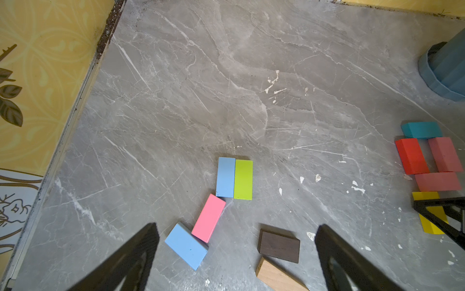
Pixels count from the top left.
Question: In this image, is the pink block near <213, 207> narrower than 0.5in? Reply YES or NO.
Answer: NO

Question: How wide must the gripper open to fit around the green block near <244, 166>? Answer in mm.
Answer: Just about 30mm.

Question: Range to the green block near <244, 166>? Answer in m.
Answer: 0.27m, roughly.

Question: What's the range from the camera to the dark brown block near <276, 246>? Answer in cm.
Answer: Looks like 24cm.

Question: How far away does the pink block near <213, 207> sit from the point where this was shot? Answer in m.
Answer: It's roughly 0.25m from the lens.

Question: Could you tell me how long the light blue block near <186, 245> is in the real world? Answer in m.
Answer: It measures roughly 0.06m.

